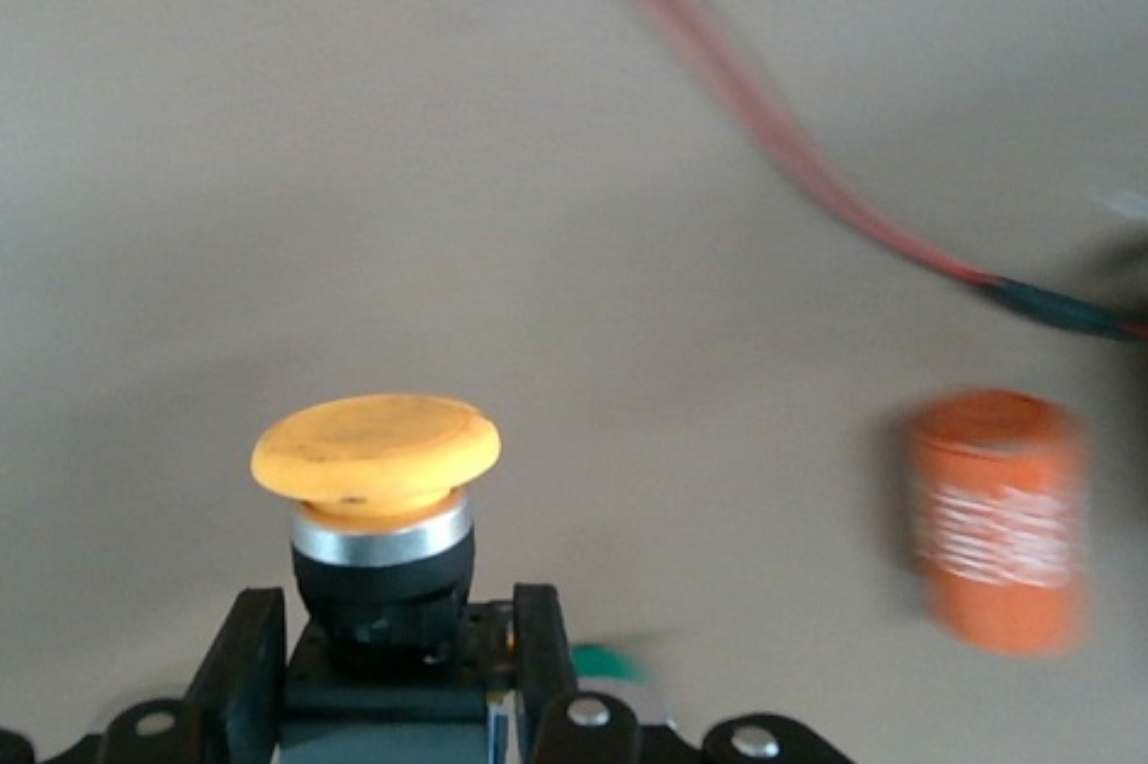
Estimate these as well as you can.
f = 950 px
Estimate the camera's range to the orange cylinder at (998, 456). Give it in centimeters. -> That's 29.9 centimeters.
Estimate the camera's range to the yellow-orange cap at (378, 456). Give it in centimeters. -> That's 14.2 centimeters.
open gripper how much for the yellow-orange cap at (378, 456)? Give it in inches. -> roughly 1.5 inches
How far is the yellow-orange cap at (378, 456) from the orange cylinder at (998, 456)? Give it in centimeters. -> Best guess: 24.4 centimeters.
